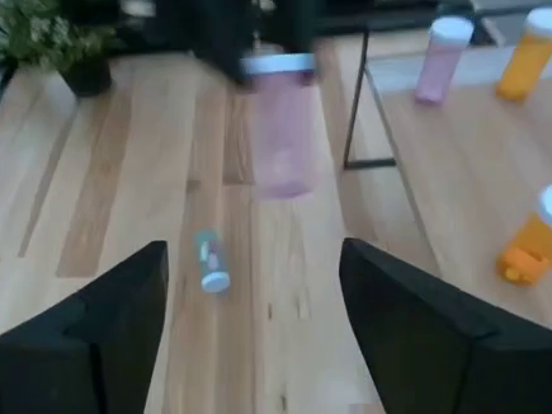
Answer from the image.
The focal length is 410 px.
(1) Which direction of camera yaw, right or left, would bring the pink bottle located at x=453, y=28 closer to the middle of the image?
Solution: Right.
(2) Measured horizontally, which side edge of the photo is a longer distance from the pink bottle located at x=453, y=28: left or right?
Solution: Left.
